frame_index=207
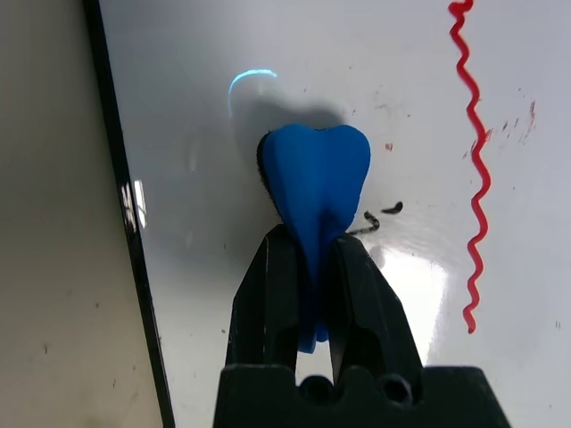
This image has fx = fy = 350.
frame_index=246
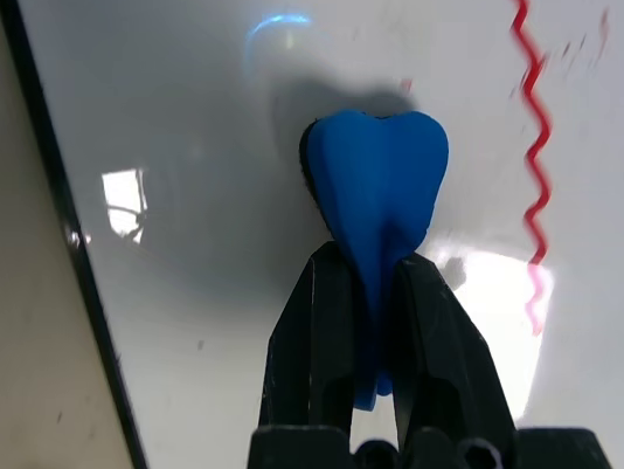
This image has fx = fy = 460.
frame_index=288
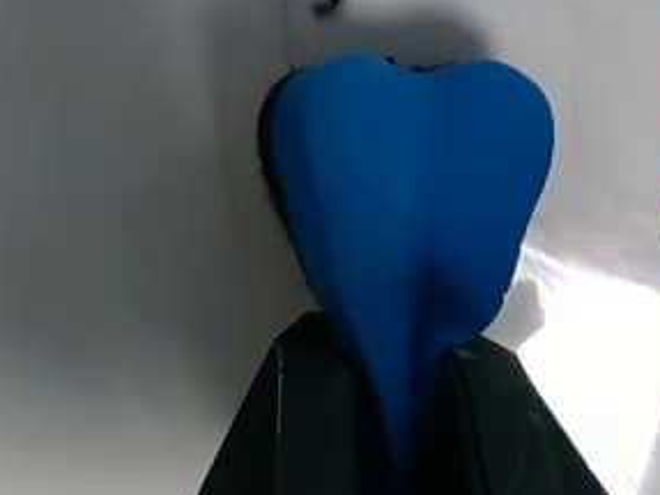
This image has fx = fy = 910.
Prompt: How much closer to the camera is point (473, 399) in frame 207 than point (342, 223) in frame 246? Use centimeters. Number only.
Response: 5

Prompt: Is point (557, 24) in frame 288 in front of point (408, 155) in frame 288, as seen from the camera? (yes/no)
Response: No

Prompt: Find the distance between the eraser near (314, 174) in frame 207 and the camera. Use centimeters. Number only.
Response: 11

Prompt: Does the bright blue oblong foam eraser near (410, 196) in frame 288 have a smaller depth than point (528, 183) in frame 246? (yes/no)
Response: Yes

